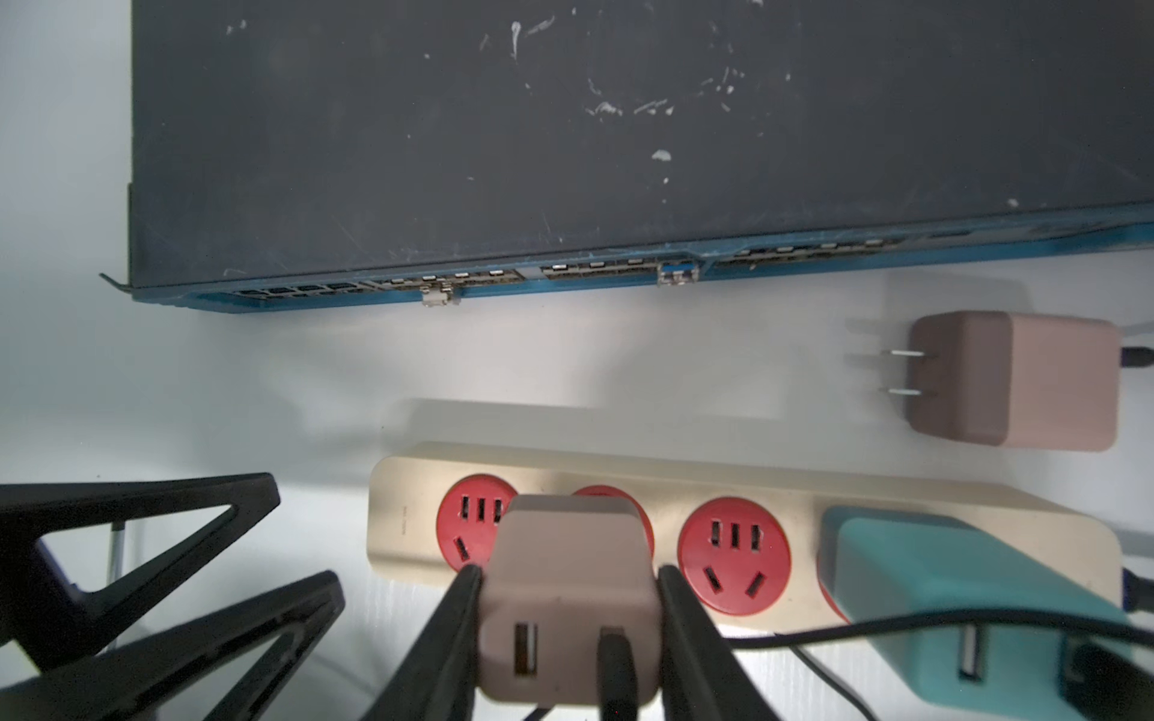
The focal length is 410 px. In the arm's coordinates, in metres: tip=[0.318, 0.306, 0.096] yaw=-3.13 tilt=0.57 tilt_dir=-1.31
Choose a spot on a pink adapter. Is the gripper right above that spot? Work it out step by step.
Pink adapter: pixel (568, 542)
Going straight down, the gripper lands at: (569, 585)
Error right in the picture ≈ -0.001 m
Error up in the picture ≈ 0.007 m
Picture right, in the arm's axes = (cos(yaw), sin(yaw)) = (cos(-3.13), sin(-3.13)) = (-1.000, -0.012)
Picture up, in the arm's axes = (-sin(yaw), cos(yaw)) = (0.012, -1.000)
Move = error right × picture right + error up × picture up = -0.001 × (-1.000, -0.012) + 0.007 × (0.012, -1.000) = (0.001, -0.007) m
Goal = tip + move = (0.318, 0.306) + (0.001, -0.007) = (0.319, 0.299) m
Length of the move = √(0.001² + (-0.007)²) = 0.007 m
Lined up (within 0.02 m)? 0.007 < 0.02, so yes
